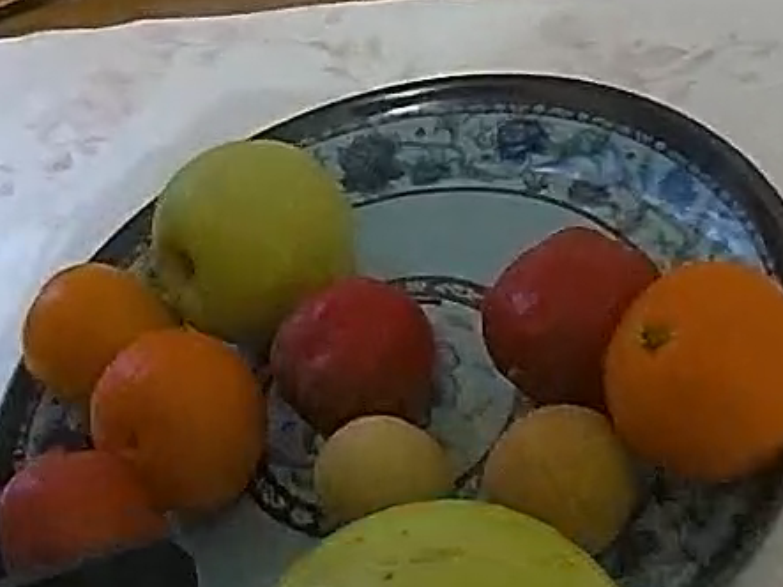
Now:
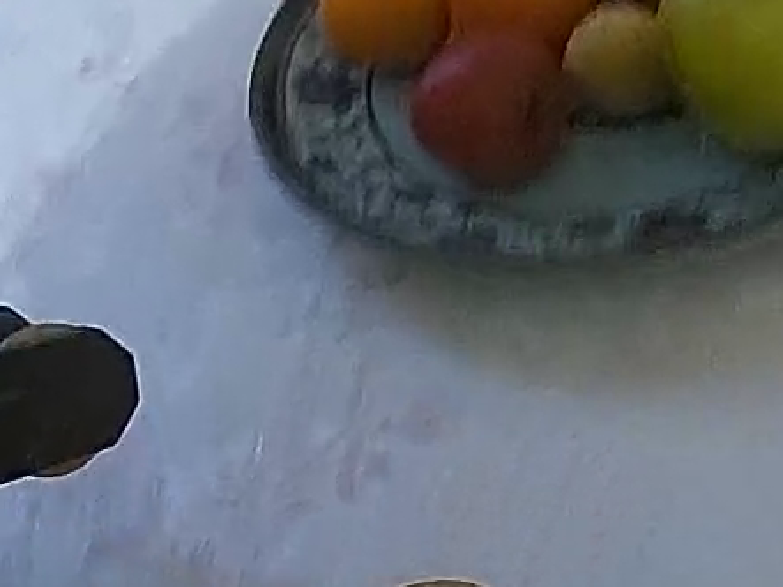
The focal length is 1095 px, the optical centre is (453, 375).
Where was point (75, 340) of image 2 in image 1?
moved
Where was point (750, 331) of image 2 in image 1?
out of view
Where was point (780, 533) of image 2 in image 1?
out of view
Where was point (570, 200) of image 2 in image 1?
out of view
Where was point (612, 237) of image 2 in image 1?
out of view
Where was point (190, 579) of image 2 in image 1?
out of view
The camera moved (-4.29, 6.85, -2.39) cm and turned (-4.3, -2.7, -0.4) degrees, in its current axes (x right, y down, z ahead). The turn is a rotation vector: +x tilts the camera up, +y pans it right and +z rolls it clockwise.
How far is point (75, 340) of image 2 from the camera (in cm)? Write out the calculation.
Same point in image 1: it moved, so can't triangulate
Estimated depth ≈ 15.7 cm
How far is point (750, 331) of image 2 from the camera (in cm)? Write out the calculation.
Same point in image 1: out of view, so can't triangulate
Estimated depth ≈ 19.4 cm
